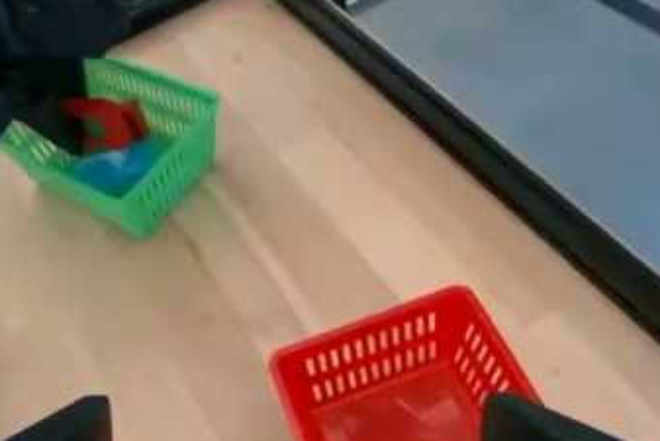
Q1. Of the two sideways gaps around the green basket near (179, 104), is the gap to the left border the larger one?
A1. No

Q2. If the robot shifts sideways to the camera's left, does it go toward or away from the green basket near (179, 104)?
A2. Toward

